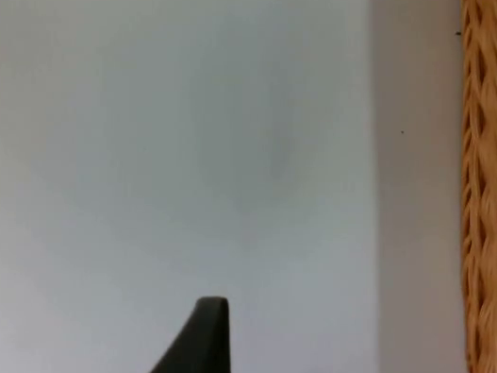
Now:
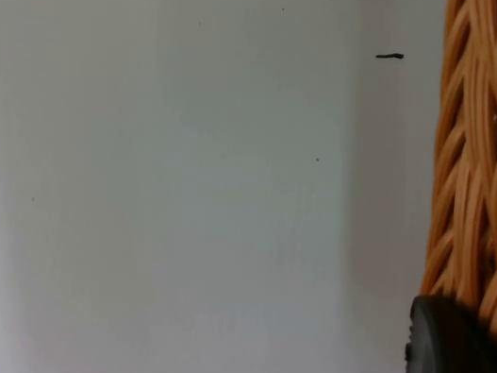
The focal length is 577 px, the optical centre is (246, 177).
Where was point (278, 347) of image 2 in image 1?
[374, 335]
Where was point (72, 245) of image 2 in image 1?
[175, 201]
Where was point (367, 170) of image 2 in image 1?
[458, 150]
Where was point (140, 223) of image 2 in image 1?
[235, 186]
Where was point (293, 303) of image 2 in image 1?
[388, 287]
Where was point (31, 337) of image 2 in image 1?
[136, 289]
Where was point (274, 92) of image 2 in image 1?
[360, 69]
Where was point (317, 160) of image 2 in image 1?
[405, 136]
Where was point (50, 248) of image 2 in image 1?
[156, 203]
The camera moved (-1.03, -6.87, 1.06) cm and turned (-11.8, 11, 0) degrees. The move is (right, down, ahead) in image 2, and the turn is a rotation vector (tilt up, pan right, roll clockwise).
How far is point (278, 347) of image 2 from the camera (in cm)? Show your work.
Match in image 1: (374, 335)
Lens distortion: small
Corrected for the turn = (374, 335) rotated by (11.8, -11, 0) degrees = (259, 210)
Parallax in y = 210 − 347 = -137 px
Pixels from centre = 210 − 177 = 33 px
Depth = (focal length × move down − pixels from centre × move ahead) ÷ parallax = (577 × (-6.87) − 33 × 1.06) ÷ (-137) = (-3963.99 − 34.98) ÷ (-137) = -3998.97 ÷ (-137) = 29.2 cm
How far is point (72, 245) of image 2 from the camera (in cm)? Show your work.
Match in image 1: (175, 201)
Lens distortion: small
Corrected for the turn = (175, 201) rotated by (11.8, -11, 0) degrees = (56, 79)
Parallax in y = 79 − 245 = -166 px
Pixels from centre = 79 − 177 = -98 px
Depth = (focal length × move down − pixels from centre × move ahead) ÷ parallax = (577 × (-6.87) − (-98) × 1.06) ÷ (-166) = (-3963.99 − (-103.88)) ÷ (-166) = -3860.11 ÷ (-166) = 23.3 cm
